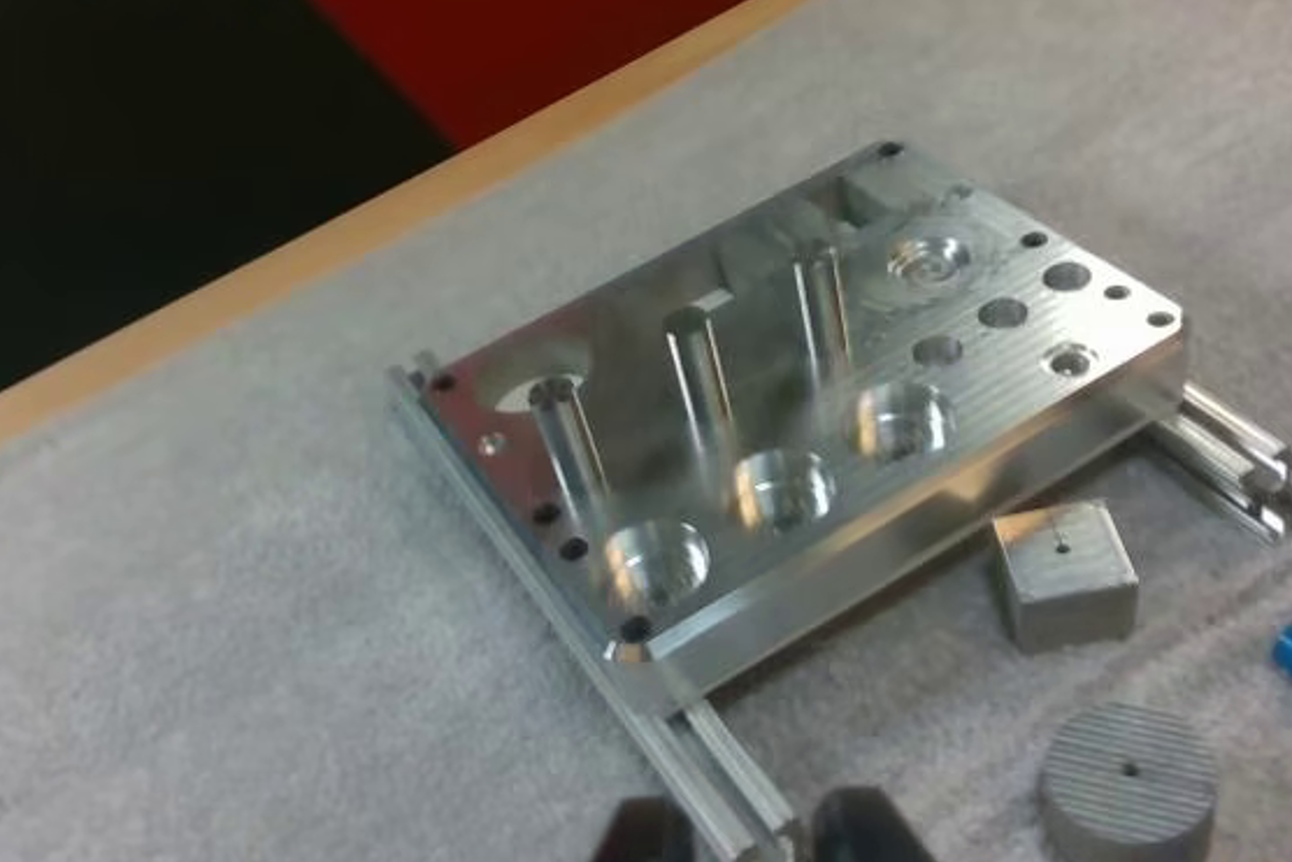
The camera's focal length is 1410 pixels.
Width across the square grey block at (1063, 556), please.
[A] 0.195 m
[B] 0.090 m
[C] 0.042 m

C

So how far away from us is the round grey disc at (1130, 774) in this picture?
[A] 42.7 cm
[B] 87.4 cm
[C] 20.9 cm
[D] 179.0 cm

A

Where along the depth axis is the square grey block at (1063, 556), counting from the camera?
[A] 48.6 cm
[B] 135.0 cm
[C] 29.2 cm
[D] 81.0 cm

A

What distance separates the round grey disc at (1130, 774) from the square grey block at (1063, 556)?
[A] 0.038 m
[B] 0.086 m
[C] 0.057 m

B

